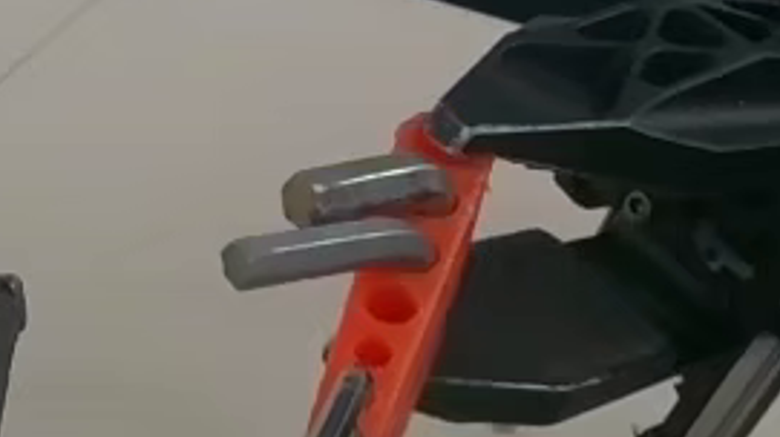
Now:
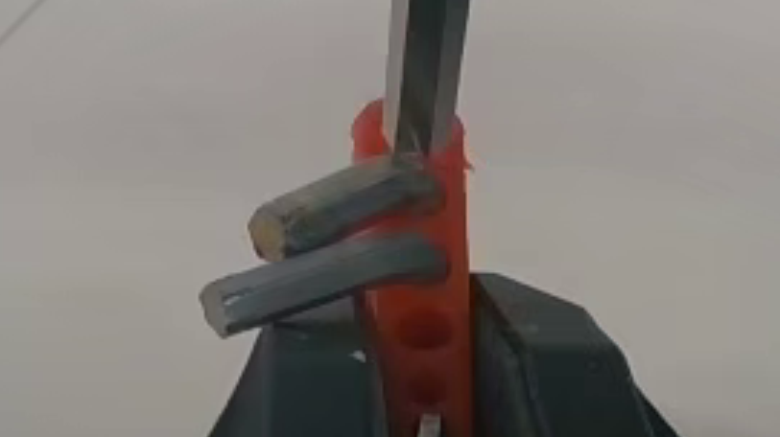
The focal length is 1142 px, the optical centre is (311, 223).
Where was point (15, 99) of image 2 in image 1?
out of view
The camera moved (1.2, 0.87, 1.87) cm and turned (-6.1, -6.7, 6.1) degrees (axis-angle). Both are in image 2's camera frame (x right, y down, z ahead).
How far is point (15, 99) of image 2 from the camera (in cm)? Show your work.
Match in image 1: out of view, so can't triangulate
Depth ≈ 37.7 cm
